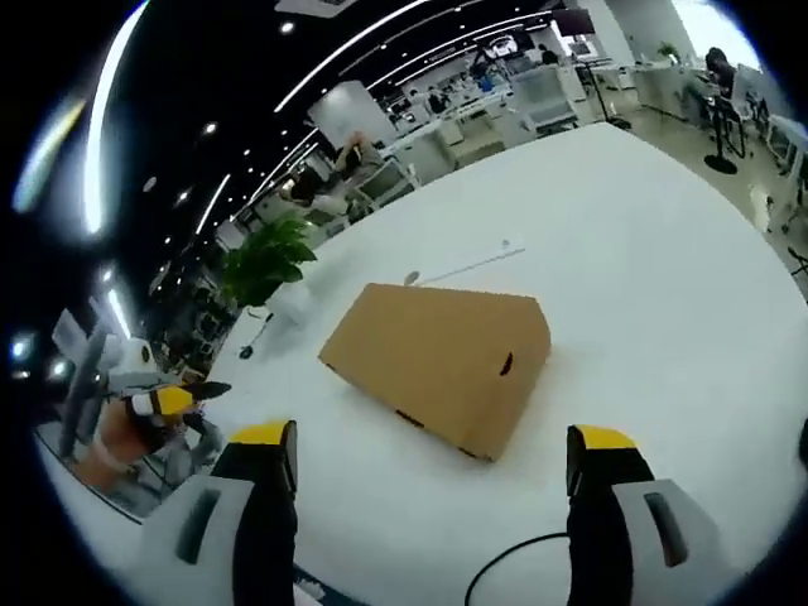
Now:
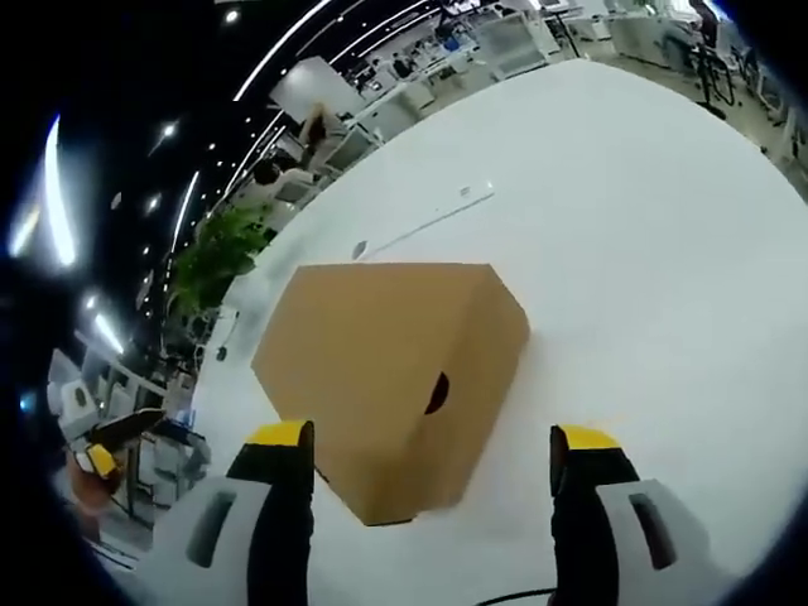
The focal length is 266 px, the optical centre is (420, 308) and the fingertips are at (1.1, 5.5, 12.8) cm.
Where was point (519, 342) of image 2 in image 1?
[544, 356]
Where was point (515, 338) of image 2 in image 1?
[545, 350]
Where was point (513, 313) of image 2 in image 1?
[545, 334]
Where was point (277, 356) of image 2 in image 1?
[349, 350]
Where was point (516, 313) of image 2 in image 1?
[546, 334]
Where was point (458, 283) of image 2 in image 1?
[511, 310]
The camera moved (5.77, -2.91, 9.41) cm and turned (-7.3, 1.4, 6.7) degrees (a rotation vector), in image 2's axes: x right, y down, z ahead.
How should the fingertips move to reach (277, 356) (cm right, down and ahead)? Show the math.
In image 1: (349, 350)
Lens distortion: too large to triangulate
Estimated depth ≈ 25.4 cm
Right of the camera ≈ -15.4 cm
Down from the camera ≈ 5.2 cm
From the fingertips = (right, down, depth) − fingertips = (-15.4, 5.2, 25.4) − (1.1, 5.5, 12.8) = (-16.5, -0.3, 12.6) cm
Between the fingers? no
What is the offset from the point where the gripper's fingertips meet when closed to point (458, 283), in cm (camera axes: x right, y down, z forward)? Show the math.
In image 1: (511, 310)
Lens distortion: too large to triangulate
Estimated depth ≈ 14.8 cm
Right of the camera = (x − centre x) × depth ÷ focal length = (458 − 420) × 14.8 ÷ 266 = 2.1 cm
Down from the camera = (y − centre y) × depth ÷ focal length = (283 − 308) × 14.8 ÷ 266 = -1.4 cm
From the fingertips = (right, down, depth) − fingertips = (2.1, -1.4, 14.8) − (1.1, 5.5, 12.8) = (1.0, -6.9, 2.0) cm
Between the fingers? no
